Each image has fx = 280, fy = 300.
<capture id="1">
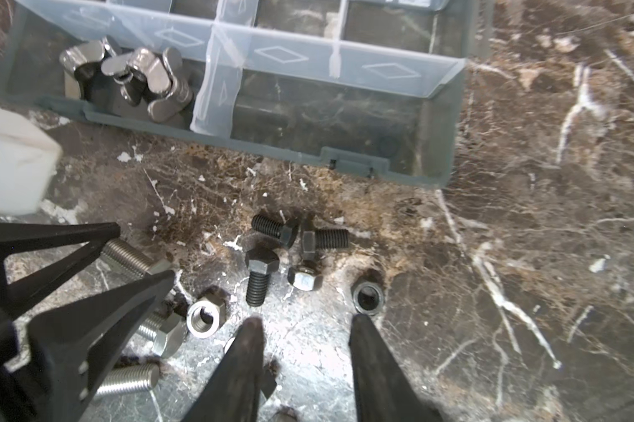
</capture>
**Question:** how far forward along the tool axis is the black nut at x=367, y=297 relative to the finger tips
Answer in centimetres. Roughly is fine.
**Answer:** 8 cm

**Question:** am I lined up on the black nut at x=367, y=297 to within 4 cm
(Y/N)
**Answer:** N

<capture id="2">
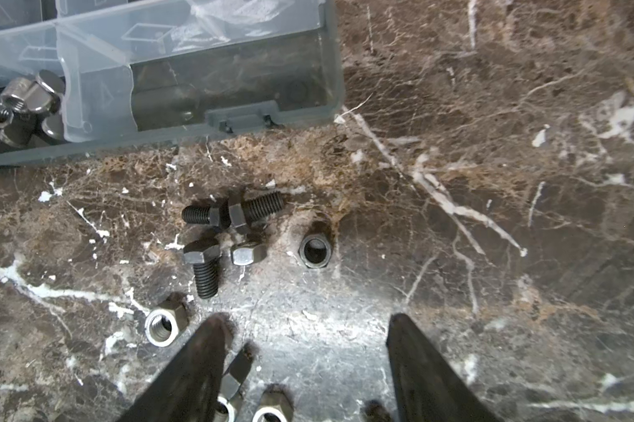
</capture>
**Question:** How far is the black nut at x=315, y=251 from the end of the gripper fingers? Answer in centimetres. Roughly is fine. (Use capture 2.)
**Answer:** 9 cm

